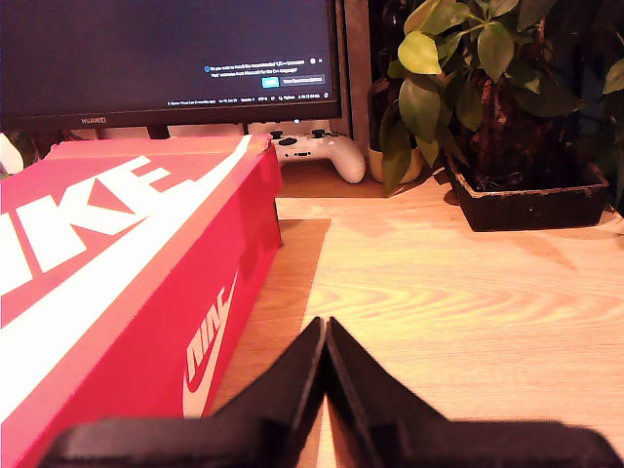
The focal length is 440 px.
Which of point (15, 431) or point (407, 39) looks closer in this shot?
point (15, 431)

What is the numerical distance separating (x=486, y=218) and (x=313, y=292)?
0.177 meters

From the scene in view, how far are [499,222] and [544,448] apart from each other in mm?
391

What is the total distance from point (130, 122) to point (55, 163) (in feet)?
0.364

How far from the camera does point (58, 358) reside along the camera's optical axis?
17.3cm

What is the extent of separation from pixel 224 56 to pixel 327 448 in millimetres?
353

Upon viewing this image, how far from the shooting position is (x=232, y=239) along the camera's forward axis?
0.994 feet

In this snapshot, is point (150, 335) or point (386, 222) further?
point (386, 222)

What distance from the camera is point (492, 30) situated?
331 millimetres

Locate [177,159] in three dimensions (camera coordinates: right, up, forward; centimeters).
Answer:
(-11.7, 6.3, 37.3)

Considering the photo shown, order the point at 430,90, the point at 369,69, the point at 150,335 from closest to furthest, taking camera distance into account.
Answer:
1. the point at 150,335
2. the point at 430,90
3. the point at 369,69

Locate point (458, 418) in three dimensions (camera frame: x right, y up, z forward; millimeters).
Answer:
(81, -107, 258)

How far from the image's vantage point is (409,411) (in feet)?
0.261

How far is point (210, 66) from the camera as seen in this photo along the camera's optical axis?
1.422 feet

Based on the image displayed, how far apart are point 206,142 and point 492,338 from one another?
0.280 metres

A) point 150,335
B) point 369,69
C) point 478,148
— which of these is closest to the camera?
point 150,335

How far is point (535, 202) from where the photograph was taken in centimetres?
39.7

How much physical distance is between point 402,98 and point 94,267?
0.943ft

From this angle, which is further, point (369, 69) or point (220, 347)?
point (369, 69)

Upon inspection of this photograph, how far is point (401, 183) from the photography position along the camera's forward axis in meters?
0.532

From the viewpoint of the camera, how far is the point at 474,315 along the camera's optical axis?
0.328 meters

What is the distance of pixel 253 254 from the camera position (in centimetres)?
35.4

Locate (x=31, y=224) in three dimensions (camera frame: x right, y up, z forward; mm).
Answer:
(-185, 6, 288)
